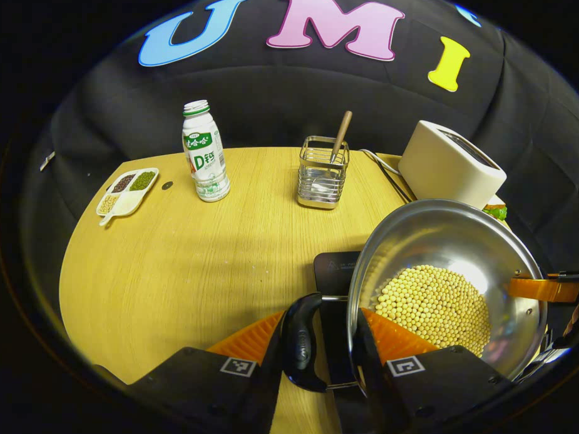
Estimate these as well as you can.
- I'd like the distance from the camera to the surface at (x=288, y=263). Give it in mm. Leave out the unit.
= 264
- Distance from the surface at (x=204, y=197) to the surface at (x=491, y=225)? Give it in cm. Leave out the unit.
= 44.6
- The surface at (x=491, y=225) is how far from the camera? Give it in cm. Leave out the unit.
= 15.1
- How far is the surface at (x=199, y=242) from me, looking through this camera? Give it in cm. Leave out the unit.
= 28.7
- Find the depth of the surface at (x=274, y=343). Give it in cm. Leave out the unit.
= 8.9
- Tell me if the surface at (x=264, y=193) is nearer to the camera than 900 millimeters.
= Yes
